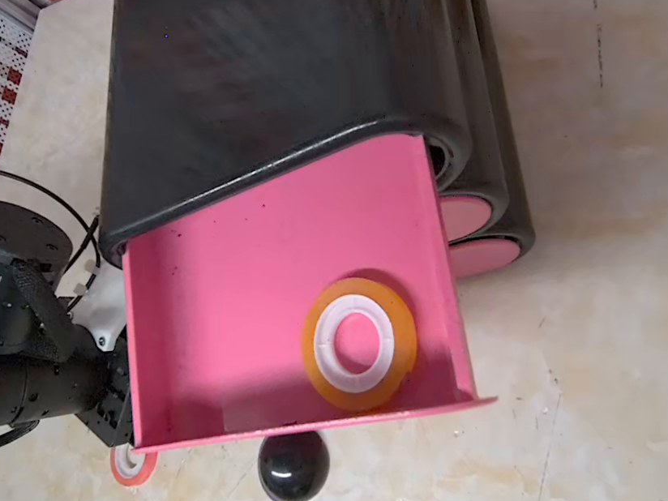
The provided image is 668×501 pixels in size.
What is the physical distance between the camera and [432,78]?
0.226 metres

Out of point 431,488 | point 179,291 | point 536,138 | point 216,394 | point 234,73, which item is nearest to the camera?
point 234,73

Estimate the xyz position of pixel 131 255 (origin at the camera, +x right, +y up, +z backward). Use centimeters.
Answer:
(-10.9, -0.3, -28.8)

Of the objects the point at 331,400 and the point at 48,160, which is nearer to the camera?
the point at 331,400

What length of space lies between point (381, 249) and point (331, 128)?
0.061 meters

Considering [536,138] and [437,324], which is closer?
[437,324]

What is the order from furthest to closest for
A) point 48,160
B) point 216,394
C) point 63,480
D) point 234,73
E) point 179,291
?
1. point 48,160
2. point 63,480
3. point 179,291
4. point 216,394
5. point 234,73

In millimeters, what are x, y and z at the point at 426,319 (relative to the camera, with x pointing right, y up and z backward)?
(39, -28, -235)

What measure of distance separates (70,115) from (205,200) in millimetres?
564

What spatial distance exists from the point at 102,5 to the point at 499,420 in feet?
2.329

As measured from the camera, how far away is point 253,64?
0.815 feet

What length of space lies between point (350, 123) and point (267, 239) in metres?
0.090

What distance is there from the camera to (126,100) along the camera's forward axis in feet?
0.970

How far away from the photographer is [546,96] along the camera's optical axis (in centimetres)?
37.5

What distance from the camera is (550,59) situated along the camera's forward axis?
1.249 feet

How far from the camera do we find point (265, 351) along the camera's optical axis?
273 mm

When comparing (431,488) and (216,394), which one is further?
(431,488)

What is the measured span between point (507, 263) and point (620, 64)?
0.137m

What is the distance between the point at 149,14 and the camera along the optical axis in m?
0.307

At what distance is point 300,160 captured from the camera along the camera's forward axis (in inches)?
8.65

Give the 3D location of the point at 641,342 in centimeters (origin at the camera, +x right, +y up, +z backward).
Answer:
(16.7, -4.8, -30.5)

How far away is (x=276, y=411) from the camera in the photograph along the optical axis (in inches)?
10.40

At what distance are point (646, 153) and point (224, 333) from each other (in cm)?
26.3
